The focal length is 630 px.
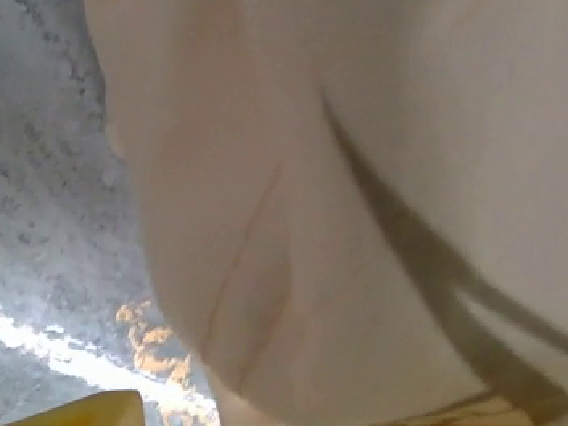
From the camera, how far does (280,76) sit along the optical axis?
6.1 centimetres

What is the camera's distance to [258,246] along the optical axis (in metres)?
0.076

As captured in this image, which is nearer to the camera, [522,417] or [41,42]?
[522,417]

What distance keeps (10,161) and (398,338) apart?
0.254 ft

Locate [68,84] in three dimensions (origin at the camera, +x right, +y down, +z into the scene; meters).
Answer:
(-0.038, -0.023, 0.108)

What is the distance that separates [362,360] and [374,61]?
0.102ft

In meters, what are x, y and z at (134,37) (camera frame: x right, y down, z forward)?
(-0.022, -0.026, 0.090)

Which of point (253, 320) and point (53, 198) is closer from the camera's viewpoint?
point (253, 320)

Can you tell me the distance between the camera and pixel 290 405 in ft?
0.250

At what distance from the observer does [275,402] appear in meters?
0.078

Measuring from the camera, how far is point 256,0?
60 mm

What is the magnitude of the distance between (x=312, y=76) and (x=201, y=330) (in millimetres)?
41

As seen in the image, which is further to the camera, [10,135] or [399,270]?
[10,135]

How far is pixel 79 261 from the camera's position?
12.1 centimetres

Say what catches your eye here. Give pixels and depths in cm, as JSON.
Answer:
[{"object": "t-shirt", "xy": [361, 122], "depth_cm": 5.9}]

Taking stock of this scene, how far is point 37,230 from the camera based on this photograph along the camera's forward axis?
11.5cm

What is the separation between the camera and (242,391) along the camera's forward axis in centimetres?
8.3
